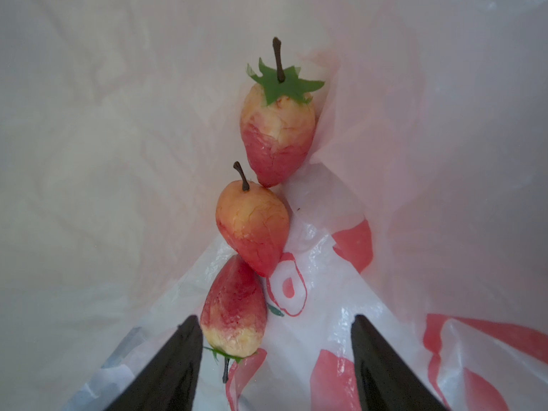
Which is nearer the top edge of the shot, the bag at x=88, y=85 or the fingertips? the bag at x=88, y=85
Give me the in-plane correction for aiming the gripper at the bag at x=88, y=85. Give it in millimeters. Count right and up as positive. (-187, 66)
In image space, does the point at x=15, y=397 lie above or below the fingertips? below
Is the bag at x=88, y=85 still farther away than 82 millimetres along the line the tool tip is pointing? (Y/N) Y
